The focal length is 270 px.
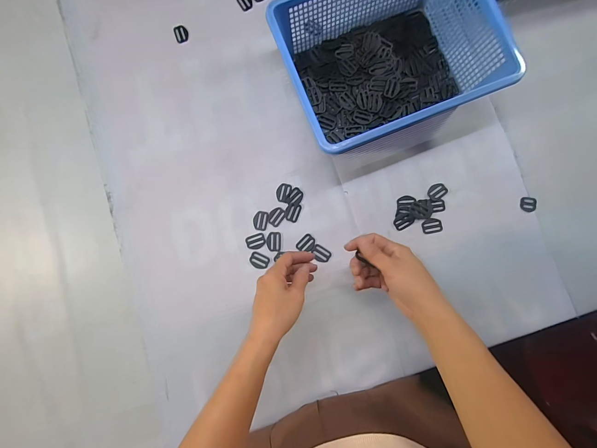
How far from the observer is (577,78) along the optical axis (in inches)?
18.33

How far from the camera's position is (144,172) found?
0.479 m

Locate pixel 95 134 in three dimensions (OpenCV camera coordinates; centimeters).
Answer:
(-35.1, -15.5, 47.5)

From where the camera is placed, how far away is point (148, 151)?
1.572 ft

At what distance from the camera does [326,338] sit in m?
0.447

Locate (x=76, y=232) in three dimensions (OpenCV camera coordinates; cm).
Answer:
(-38.2, 1.5, 47.3)

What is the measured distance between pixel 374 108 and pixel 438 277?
0.986 ft

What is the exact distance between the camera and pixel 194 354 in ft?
1.483

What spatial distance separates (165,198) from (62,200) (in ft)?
0.575

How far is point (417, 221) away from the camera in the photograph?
18.00 inches

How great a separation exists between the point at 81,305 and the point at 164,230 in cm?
18.1

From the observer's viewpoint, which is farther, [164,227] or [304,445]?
[164,227]

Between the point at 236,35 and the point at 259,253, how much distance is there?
390 mm

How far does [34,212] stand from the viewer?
1.539ft

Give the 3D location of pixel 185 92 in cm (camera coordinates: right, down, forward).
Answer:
(-19.9, -23.2, 48.5)

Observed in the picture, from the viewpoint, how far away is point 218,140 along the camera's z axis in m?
0.484

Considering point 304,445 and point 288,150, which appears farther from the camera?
point 288,150

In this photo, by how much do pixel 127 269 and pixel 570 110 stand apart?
2.642ft

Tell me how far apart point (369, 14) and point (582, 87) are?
0.382 meters

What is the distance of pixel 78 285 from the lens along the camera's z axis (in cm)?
46.0

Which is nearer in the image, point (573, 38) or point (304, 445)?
point (304, 445)
